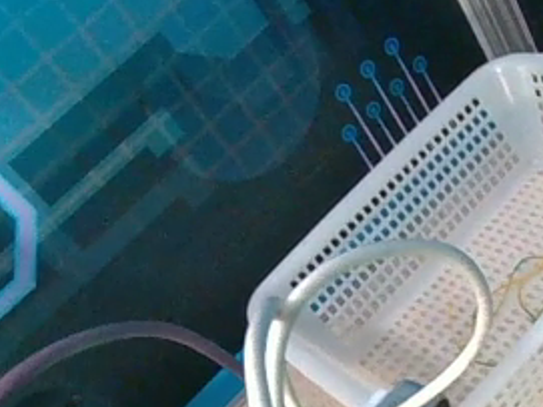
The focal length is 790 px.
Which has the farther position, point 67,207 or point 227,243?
point 227,243

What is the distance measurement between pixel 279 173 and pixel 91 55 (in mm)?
216

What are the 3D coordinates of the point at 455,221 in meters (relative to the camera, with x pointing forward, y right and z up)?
(0.732, 0.174, -0.017)

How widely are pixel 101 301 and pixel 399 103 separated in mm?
371

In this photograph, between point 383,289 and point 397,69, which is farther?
point 397,69

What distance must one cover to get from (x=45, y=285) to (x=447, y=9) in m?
0.498

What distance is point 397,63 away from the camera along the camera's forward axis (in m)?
0.830

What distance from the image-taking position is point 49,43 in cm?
66.7

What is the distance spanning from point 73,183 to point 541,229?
0.412 m

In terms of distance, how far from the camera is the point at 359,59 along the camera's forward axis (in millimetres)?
807

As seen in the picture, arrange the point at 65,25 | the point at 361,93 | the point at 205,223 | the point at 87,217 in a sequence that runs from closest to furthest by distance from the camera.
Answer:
the point at 65,25, the point at 87,217, the point at 205,223, the point at 361,93

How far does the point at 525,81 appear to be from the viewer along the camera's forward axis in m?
0.710

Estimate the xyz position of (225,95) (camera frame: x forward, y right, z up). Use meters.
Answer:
(0.749, -0.042, 0.100)

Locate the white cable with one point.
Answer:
[373,251]

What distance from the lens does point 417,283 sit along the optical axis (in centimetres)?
71.1

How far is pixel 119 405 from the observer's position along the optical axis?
2.518 ft

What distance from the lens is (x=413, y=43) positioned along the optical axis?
834 mm

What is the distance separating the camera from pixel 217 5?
0.726 m
